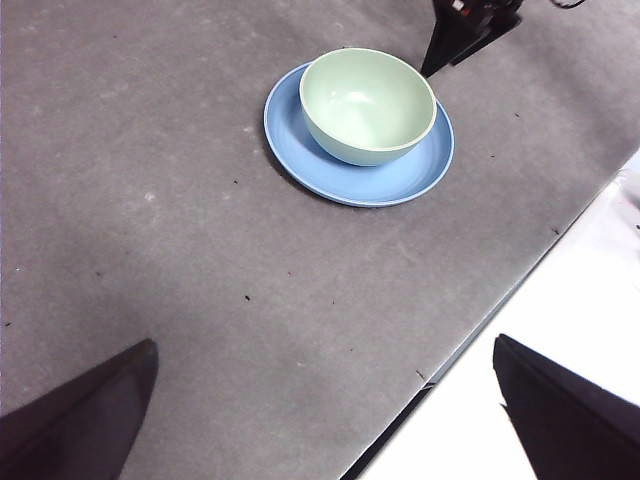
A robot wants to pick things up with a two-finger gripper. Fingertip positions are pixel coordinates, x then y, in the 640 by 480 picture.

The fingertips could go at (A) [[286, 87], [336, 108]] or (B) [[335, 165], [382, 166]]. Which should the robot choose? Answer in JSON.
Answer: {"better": "A", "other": "too_narrow"}

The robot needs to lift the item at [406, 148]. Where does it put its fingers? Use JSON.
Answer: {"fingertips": [[289, 97], [353, 114]]}

